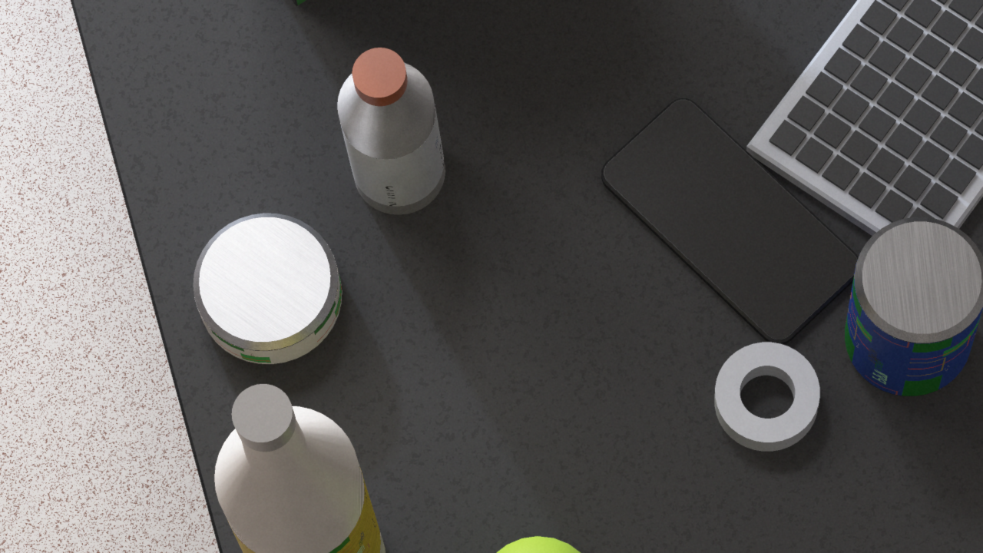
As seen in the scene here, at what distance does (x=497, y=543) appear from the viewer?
6.277 feet

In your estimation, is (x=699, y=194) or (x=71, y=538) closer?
(x=699, y=194)

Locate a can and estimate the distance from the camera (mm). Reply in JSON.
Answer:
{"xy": [915, 306], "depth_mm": 1832}

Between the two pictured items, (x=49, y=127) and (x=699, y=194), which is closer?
(x=699, y=194)

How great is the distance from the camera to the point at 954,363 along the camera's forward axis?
1890mm

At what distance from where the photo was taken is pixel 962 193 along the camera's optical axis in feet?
6.412

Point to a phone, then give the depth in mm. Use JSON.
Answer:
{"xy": [730, 221], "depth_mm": 1961}

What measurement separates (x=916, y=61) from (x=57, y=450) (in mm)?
963

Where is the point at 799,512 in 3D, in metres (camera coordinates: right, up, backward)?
(0.177, -0.136, -1.911)

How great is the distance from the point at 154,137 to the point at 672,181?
1.030 ft

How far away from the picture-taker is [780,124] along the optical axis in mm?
1974

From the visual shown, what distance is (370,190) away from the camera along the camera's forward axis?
1.953 m

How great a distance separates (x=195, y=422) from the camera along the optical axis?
194.5 centimetres

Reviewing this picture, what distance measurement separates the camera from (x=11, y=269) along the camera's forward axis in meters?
2.734

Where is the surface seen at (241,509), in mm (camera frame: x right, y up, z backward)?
(-129, -121, -1717)

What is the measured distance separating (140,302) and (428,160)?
33.02 inches

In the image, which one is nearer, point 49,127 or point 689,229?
point 689,229

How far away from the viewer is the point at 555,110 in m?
1.998

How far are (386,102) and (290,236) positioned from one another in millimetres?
135
